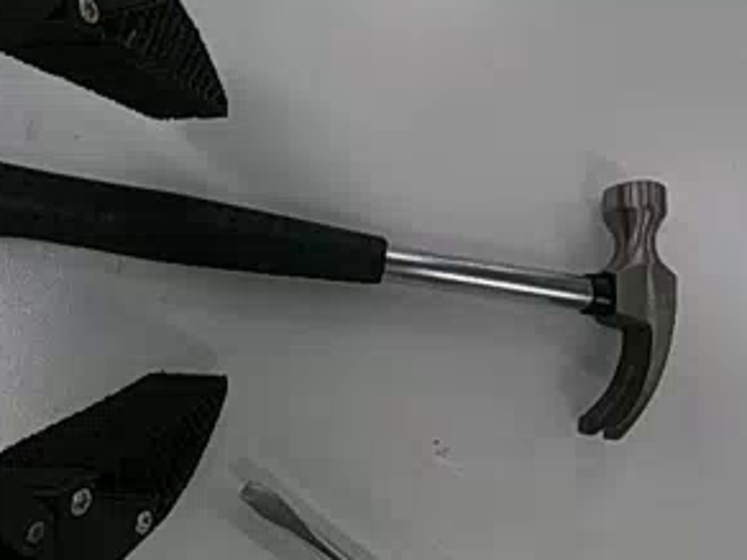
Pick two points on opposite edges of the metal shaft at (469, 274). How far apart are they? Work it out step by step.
True span ≈ 7.8 cm
Endpoints: (386, 260), (595, 295)
Span in pixels = √((595 − 386)² + (295 − 260)²) = 212 px
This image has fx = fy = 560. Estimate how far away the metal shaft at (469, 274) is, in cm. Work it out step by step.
Distance from the camera = focal length × true span / span in pixels = 560 × 7.8 / 212 = 20.6 cm
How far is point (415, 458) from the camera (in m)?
0.19
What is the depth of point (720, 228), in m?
0.25
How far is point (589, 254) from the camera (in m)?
0.23
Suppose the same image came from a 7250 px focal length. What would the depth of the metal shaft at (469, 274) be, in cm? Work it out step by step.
Distance from the camera = focal length × true span / span in pixels = 7250 × 7.8 / 212 = 266.7 cm
